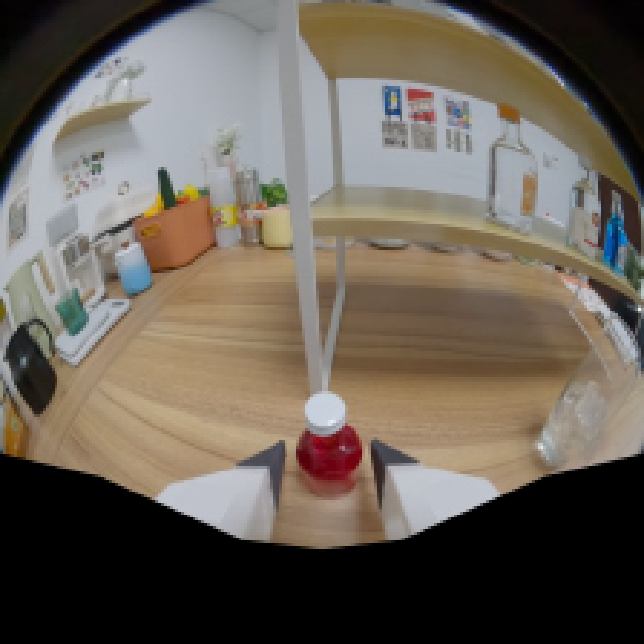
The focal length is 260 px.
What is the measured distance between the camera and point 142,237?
47.4cm

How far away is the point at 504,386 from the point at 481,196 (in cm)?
196.6

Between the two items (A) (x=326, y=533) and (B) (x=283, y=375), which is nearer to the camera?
(A) (x=326, y=533)

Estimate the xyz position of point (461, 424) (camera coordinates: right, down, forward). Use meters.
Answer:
(0.124, 0.089, 0.186)

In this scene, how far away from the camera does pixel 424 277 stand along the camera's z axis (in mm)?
413

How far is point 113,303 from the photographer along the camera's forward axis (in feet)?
1.30

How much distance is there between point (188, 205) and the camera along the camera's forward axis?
0.47m

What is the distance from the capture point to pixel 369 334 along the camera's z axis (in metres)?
0.30

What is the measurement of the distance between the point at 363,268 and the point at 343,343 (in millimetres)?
210

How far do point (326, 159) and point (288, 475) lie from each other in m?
1.94

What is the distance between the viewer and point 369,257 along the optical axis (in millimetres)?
495

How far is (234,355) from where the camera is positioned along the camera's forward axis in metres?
0.28

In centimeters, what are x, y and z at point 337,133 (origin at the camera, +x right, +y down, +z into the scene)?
(1.9, -23.0, 23.9)

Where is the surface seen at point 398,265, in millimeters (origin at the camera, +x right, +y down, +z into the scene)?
(144, -110, 454)

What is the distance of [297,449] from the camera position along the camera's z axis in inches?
4.99

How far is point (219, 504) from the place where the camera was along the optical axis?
6.1 cm

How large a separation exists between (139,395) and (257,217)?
18.05 inches

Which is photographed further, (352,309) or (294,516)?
(352,309)

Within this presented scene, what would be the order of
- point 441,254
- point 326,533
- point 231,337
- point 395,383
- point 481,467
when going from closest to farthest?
point 326,533 < point 481,467 < point 395,383 < point 231,337 < point 441,254

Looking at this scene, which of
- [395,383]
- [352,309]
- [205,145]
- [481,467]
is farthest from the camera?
[205,145]

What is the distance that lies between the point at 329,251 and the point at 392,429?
1.372 ft

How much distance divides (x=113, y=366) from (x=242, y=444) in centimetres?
24.9
